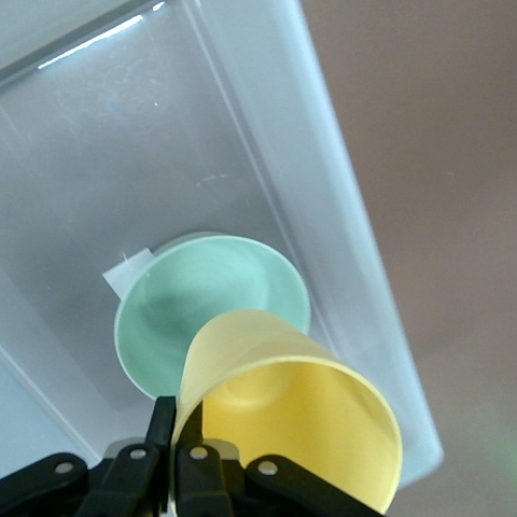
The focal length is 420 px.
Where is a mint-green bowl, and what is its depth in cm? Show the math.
Pixel: (209, 275)
Endpoints: (116, 346), (289, 261)
Apparent size = sqrt((289 - 116)^2 + (346 - 261)^2) = 193 px
Actual size ≈ 12.7 cm
Depth = focal length * actual size / apparent size = 420 * 12.7 / 193 = 27.6 cm
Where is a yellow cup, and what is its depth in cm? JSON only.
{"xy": [277, 393], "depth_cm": 21.3}
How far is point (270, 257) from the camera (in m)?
0.278
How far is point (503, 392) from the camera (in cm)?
39.6
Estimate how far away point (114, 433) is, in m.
0.328
